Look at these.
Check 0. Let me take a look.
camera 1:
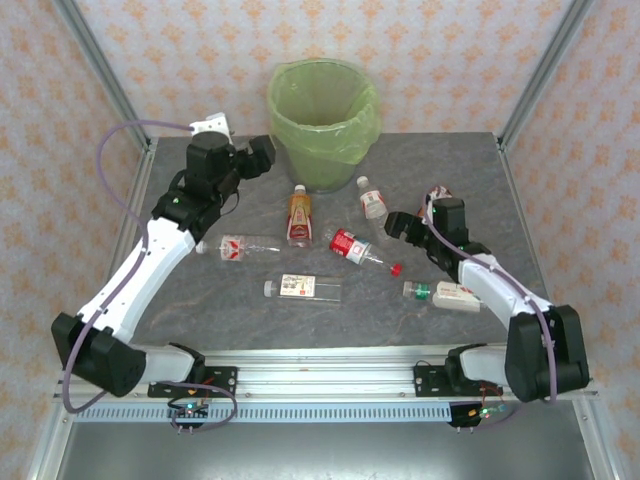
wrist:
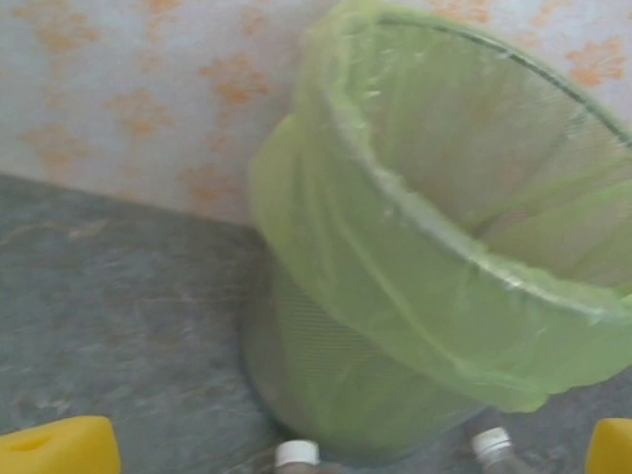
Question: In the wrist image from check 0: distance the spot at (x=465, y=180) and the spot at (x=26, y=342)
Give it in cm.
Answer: 39.0 centimeters.

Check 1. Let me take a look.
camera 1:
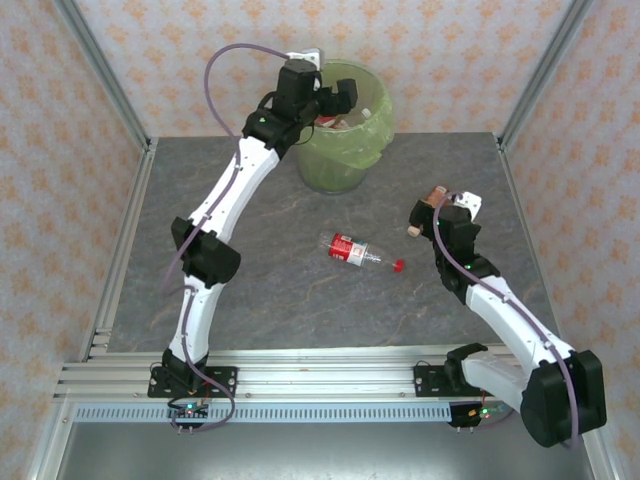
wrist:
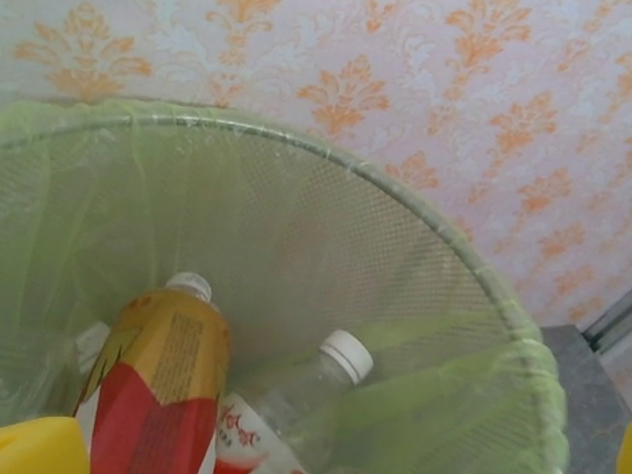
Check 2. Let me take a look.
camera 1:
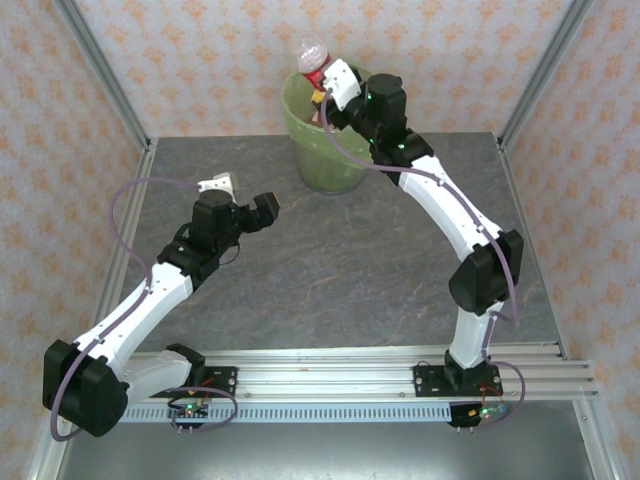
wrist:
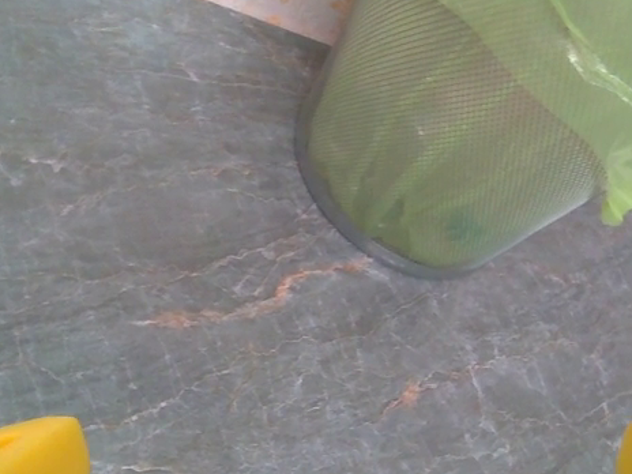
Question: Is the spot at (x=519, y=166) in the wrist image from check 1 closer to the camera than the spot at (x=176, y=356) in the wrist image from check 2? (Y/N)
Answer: N.

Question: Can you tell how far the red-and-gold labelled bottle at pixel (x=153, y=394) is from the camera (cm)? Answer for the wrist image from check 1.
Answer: 23.8 centimeters.

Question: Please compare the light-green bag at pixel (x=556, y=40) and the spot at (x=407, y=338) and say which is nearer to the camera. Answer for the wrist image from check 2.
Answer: The light-green bag at pixel (x=556, y=40).

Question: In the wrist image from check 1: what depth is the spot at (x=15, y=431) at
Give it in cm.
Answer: 8.5 centimeters.

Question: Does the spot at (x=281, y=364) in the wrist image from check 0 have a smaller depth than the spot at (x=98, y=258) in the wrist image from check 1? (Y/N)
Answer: N.

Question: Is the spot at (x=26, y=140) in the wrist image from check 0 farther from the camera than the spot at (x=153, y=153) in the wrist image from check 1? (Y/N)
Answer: Y.

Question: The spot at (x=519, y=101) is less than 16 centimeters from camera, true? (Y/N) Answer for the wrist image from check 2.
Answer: N.

